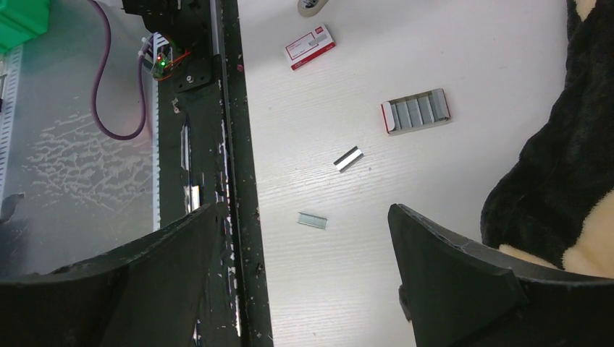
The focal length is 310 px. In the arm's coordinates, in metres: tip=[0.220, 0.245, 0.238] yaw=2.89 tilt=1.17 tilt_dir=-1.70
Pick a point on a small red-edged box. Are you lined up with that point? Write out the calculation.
Small red-edged box: at (314, 43)
Spot straight below the gripper: (360, 238)
Gap right in the image ~ -0.050 m
Gap up in the image ~ 0.264 m
Image right, in the arm's axes = (cos(yaw), sin(yaw)) = (cos(2.89), sin(2.89)) = (-0.969, 0.249)
Image up, in the arm's axes = (-sin(yaw), cos(yaw)) = (-0.249, -0.969)
Move = gap right * image right + gap up * image up = -0.050 * (-0.969, 0.249) + 0.264 * (-0.249, -0.969) = (-0.017, -0.268) m
New position = tip + move = (0.220, 0.245) + (-0.017, -0.268) = (0.203, -0.023) m
Length of the move = sqrt((-0.017)**2 + (-0.268)**2) = 0.269 m
Lined up (within 0.02 m)? 0.269 >= 0.02, so no
